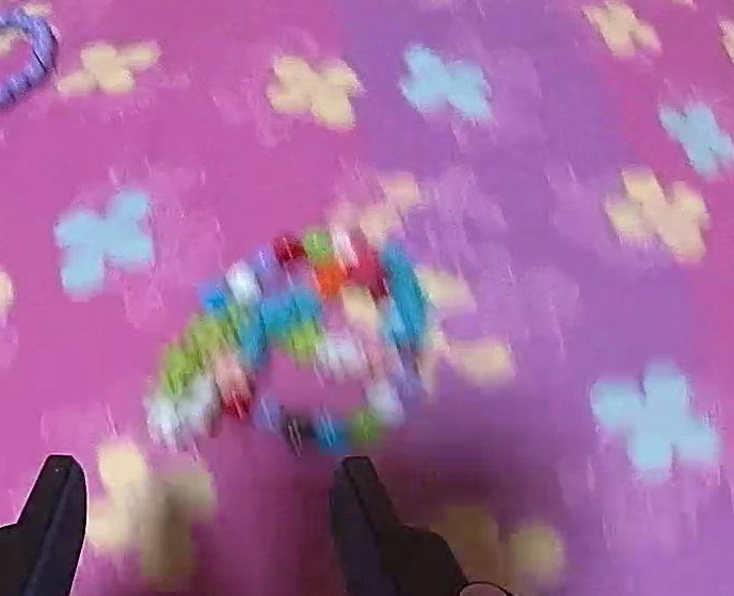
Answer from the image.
closest to cam between the point at <270, 593> and the point at <538, 253>? Tell me briefly.
Answer:
I'd say the point at <270, 593>.
Please verify whether the lens is less than 48 cm from the point at <601, 187>. Return a boolean.
Answer:
True
Could you estimate how far the point at <620, 562> is from the camera? I need it in centimeters. Tell me briefly.
Answer:
The camera is 16.6 cm from the point at <620, 562>.
Between the point at <270, 593> and the point at <538, 253>, what's the distance? I need it in centimeters. Tell me briefly.
Answer:
Around 13.4 cm.
